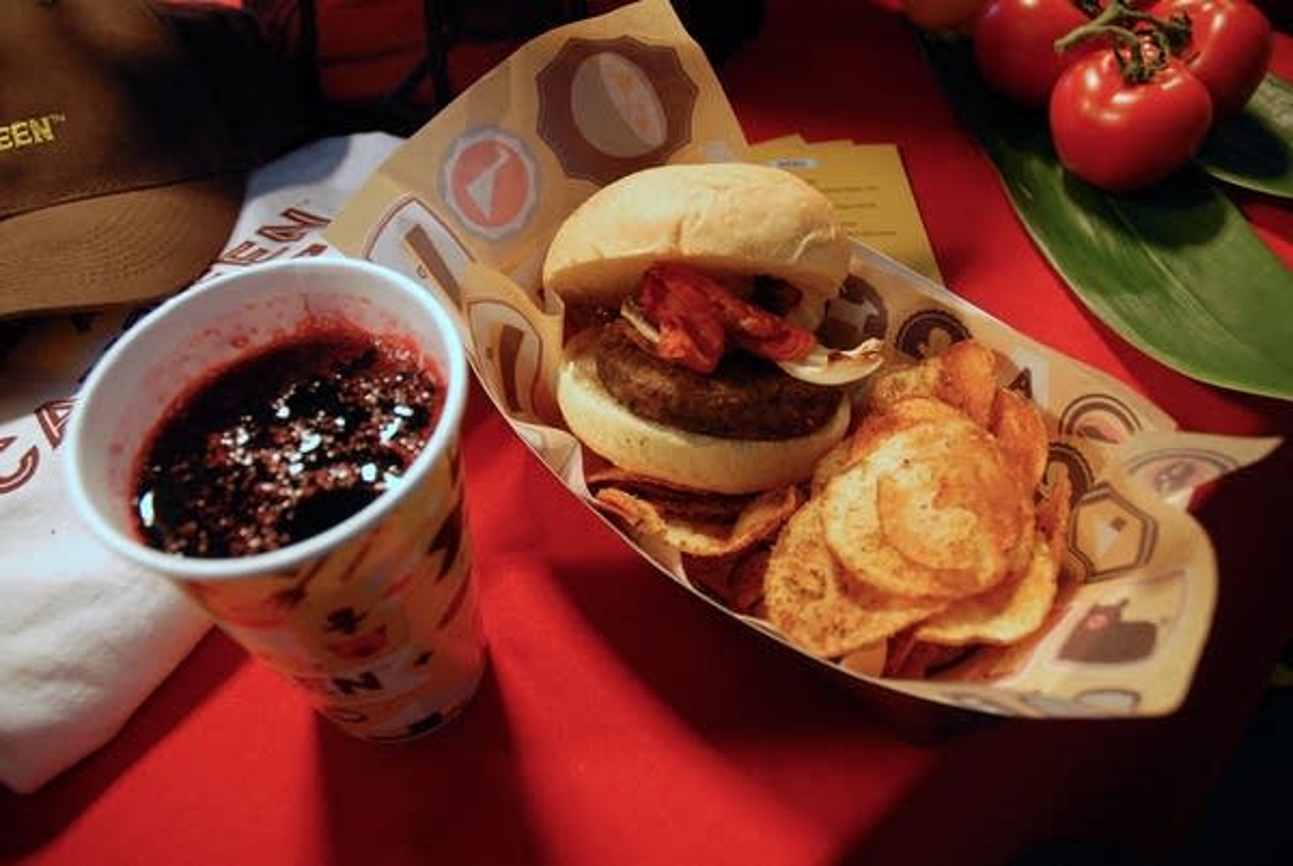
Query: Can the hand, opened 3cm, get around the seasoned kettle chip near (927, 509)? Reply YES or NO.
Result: NO.
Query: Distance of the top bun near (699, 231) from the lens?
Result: 38.0cm.
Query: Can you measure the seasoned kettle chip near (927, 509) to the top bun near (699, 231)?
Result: 11.8cm.
